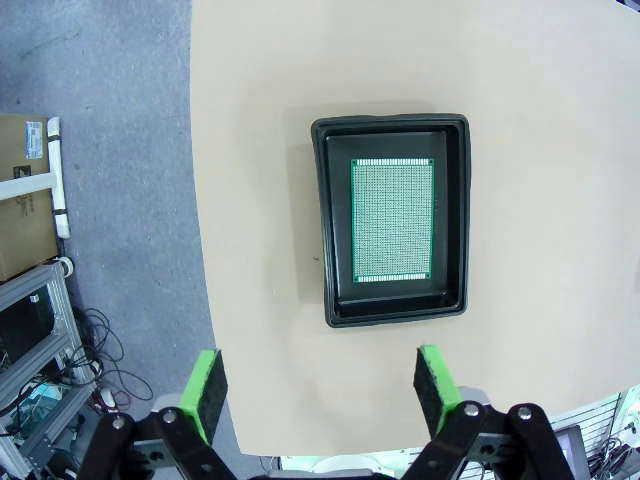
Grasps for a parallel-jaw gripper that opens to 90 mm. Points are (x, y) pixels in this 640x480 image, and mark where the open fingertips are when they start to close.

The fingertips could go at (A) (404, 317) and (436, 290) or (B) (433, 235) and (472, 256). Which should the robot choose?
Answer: B

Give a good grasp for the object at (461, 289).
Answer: [[312, 214], [339, 212]]

